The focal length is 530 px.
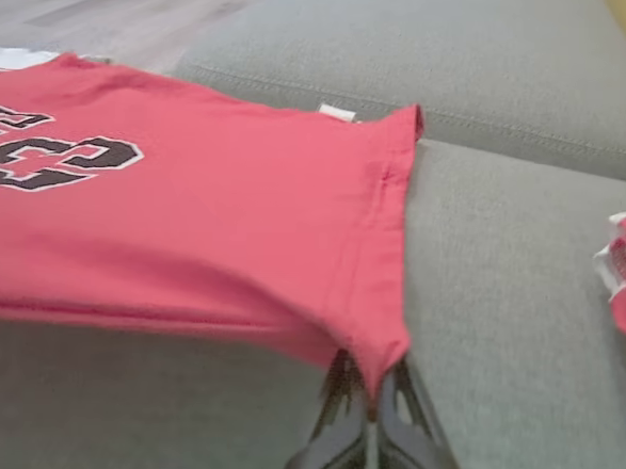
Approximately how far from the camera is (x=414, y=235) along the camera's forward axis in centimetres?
25.9

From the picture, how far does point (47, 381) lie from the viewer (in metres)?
0.181

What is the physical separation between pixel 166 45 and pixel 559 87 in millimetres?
1344

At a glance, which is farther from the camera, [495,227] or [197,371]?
[495,227]

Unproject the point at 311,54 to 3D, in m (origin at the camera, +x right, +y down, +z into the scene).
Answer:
(0.001, -0.182, 0.574)

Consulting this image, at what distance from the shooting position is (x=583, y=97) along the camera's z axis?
1.752 ft

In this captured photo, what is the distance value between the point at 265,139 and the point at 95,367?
164 mm

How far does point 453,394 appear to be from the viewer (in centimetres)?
18.2

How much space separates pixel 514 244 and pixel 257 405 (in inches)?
6.28

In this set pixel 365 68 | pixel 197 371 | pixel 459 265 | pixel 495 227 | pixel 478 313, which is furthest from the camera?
pixel 365 68

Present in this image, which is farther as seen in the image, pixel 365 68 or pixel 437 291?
pixel 365 68

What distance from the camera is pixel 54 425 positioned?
168 mm

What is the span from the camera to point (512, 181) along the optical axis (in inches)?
13.11

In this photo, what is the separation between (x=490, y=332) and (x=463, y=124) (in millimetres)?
348

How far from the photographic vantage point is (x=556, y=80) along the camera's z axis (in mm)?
551

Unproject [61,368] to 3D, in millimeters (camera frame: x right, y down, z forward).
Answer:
(-87, 46, 185)

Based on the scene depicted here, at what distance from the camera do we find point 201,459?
0.159 meters
